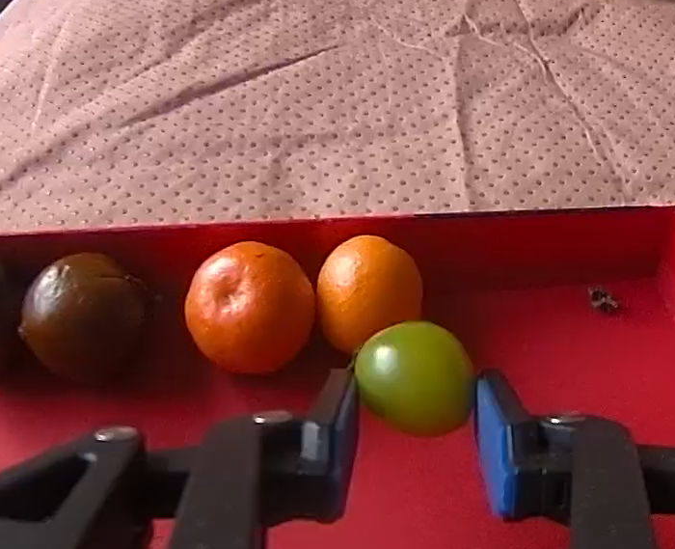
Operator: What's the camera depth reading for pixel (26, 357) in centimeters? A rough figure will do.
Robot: 22 cm
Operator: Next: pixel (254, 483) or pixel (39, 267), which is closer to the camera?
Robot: Pixel (254, 483)
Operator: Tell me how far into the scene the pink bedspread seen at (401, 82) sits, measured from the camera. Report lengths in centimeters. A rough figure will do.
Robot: 33 cm
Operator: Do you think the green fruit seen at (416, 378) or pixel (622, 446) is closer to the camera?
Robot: Pixel (622, 446)
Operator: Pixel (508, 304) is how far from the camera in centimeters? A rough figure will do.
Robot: 24 cm
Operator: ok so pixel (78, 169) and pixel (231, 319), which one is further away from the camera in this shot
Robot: Pixel (78, 169)
